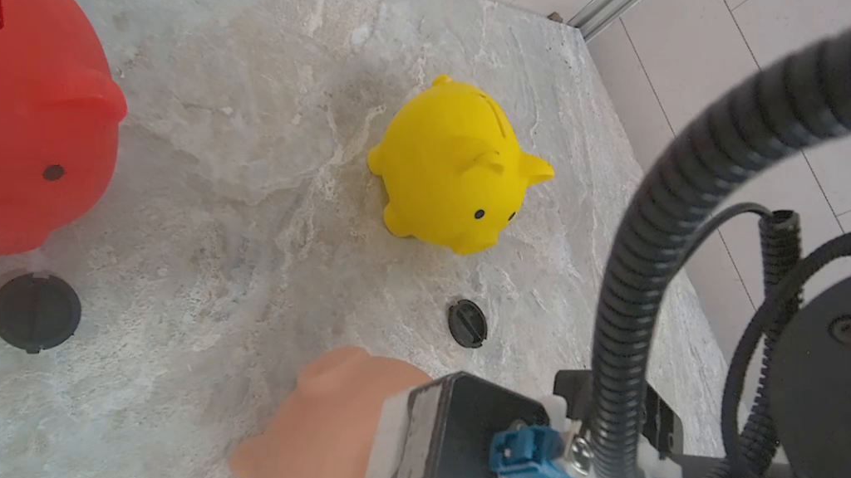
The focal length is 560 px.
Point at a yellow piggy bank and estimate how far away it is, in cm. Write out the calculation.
Position in the image: (453, 164)
Edges: (397, 235), (503, 112)
Size in pixels = sqrt((503 - 397)**2 + (235 - 112)**2) = 162 px
Physical size ~ 11.3 cm
Distance from the camera = focal length * physical size / size in pixels = 560 * 11.3 / 162 = 39.1 cm
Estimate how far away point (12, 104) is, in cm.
20.1
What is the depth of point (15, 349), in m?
0.252
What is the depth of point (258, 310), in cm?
33.2
